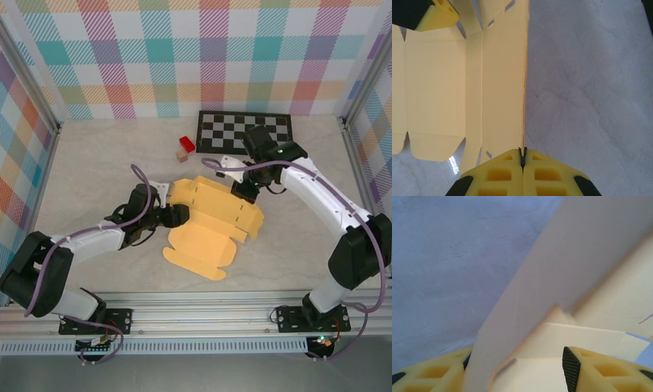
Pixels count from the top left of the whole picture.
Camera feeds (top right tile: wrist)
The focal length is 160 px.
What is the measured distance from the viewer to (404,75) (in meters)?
0.240

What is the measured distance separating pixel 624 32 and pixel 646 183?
0.268 m

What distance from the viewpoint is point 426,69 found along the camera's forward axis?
24.2cm

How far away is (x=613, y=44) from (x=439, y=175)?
0.366 m

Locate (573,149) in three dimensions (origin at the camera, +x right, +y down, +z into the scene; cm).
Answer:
(9.0, 8.6, 27.2)

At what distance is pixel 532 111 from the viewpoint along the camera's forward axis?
0.267m

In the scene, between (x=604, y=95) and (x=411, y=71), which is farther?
(x=604, y=95)

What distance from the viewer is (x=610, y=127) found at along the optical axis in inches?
10.86

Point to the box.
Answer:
[494, 81]

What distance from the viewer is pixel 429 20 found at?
14.3 centimetres

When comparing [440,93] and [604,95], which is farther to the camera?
[604,95]

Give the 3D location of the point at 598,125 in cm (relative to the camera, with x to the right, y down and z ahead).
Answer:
(13.5, 4.6, 27.5)

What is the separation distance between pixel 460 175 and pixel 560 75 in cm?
23.2

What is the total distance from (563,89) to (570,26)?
0.109 meters

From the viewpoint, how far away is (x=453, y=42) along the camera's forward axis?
0.236m

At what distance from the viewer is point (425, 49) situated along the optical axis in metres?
0.238

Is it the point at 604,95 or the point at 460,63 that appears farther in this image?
the point at 604,95

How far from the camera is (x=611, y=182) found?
27.6cm
